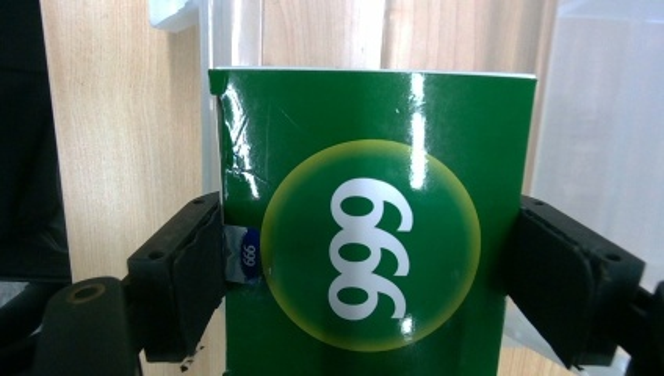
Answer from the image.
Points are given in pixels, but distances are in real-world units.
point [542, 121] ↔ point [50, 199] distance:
0.390 meters.
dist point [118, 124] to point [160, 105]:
0.029 meters.
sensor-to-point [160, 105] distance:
0.208 meters.
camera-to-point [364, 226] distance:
0.081 meters.
